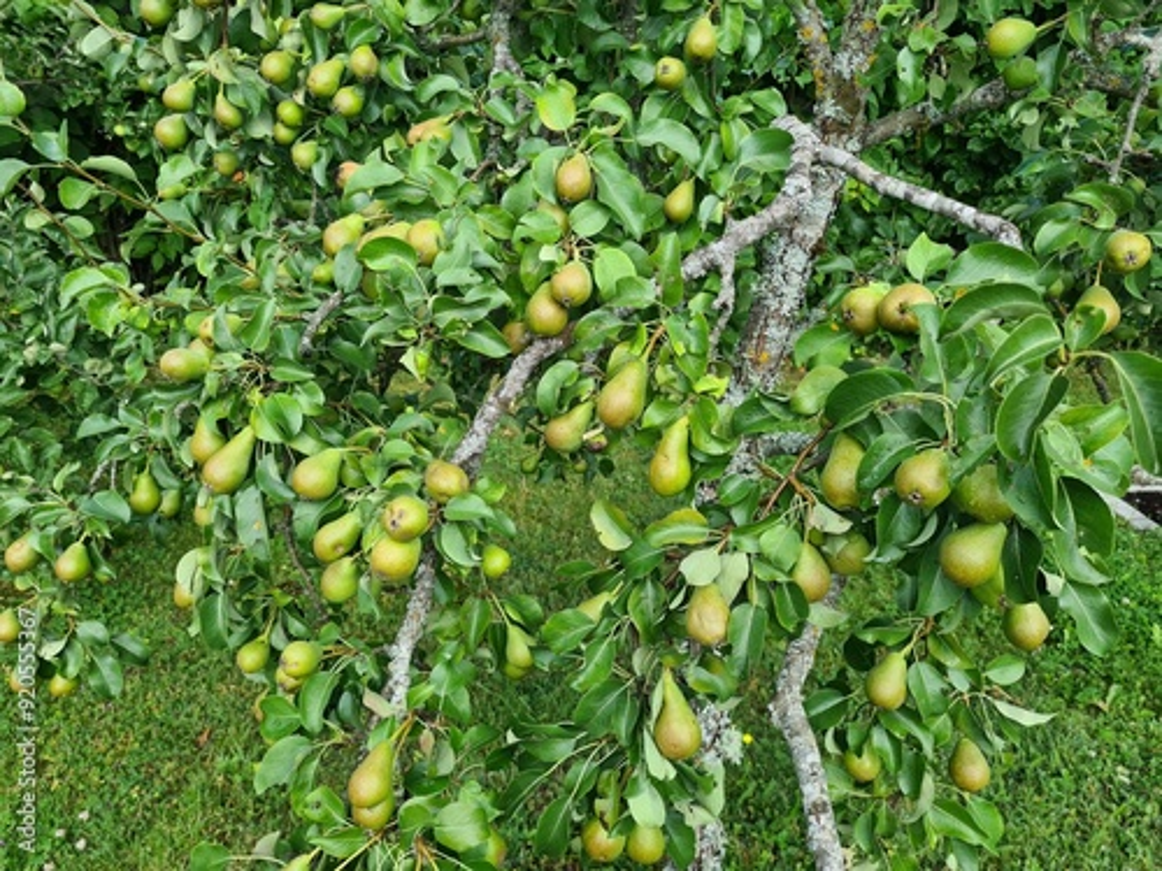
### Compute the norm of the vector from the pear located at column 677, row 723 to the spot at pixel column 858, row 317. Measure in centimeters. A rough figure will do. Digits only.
42

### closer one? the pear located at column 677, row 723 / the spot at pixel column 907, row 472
spot at pixel column 907, row 472

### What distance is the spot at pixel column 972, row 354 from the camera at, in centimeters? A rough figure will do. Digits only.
110

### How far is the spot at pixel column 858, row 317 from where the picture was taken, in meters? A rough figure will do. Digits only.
1.34

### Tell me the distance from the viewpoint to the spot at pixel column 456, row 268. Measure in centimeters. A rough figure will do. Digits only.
128

